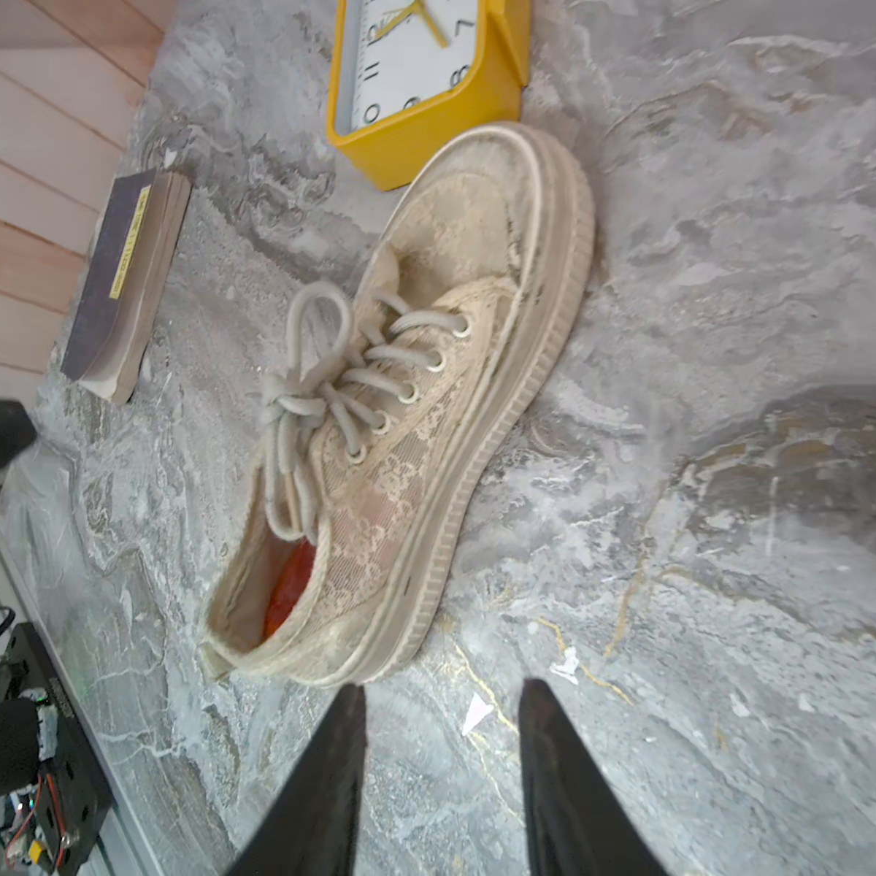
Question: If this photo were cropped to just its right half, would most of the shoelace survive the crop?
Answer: no

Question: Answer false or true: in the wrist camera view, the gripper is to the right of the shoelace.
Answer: true

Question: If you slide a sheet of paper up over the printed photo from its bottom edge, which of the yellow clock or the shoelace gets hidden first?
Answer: the shoelace

